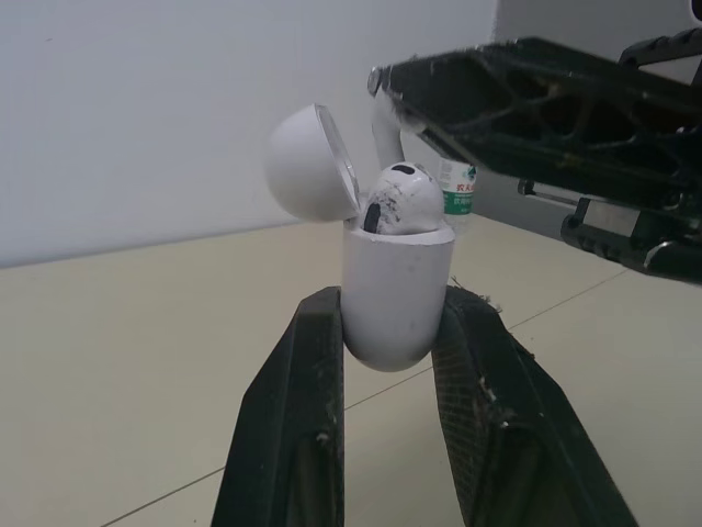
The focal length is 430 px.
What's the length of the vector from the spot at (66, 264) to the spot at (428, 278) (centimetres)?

55.7cm

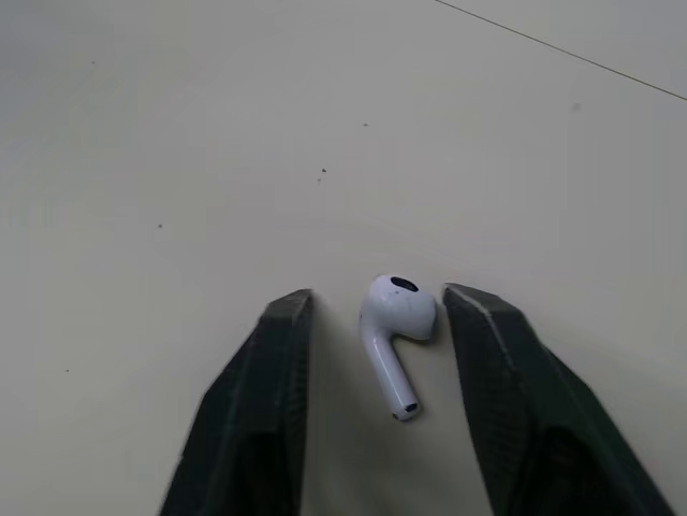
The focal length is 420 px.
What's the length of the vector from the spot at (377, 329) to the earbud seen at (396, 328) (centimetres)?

0.4cm

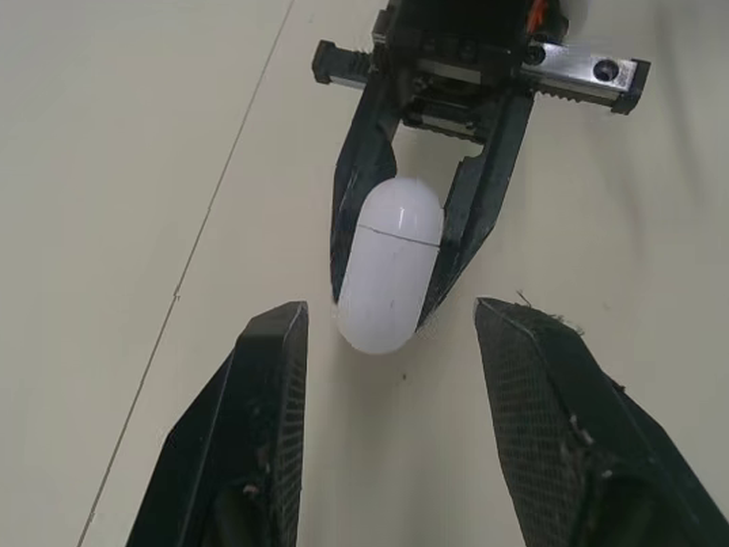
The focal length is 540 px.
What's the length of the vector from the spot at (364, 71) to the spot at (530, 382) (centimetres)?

12.1cm

